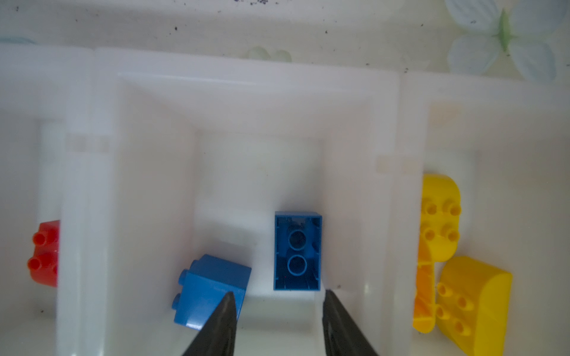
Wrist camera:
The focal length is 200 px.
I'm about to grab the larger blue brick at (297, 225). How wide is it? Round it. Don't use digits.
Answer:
Three centimetres
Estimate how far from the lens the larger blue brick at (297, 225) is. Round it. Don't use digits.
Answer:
Thirteen centimetres
